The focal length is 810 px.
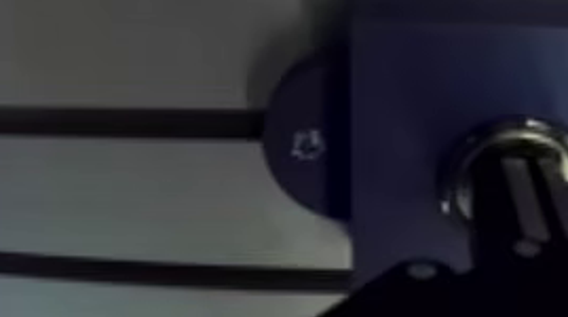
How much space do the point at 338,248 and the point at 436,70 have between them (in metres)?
0.07

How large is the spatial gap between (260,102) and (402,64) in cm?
4.7

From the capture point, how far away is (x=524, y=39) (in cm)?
16.2

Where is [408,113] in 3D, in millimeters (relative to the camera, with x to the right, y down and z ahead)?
(27, -10, 173)

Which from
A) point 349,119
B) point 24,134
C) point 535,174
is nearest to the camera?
point 535,174

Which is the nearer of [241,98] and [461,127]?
[461,127]

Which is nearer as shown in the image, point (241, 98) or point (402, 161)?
point (402, 161)

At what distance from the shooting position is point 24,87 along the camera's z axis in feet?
0.69

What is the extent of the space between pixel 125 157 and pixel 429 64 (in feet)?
0.30

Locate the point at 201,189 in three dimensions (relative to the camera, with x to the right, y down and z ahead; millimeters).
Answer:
(-22, 8, 219)

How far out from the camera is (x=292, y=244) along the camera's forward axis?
8.84 inches

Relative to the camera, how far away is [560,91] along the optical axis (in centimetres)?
16.6

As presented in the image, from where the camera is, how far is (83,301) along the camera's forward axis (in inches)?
9.70

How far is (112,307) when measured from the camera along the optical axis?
0.25 meters

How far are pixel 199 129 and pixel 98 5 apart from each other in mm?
43

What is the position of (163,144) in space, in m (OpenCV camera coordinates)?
(-0.032, -0.003, 0.214)

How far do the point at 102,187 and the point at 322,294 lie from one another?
2.75 inches

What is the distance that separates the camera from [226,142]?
0.21 meters

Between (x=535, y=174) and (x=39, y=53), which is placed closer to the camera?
(x=535, y=174)

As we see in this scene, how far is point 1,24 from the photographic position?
201mm

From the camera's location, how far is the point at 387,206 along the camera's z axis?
18.5 centimetres

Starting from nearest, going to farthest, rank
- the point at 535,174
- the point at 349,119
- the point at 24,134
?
the point at 535,174 → the point at 349,119 → the point at 24,134

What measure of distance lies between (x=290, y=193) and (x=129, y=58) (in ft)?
0.17
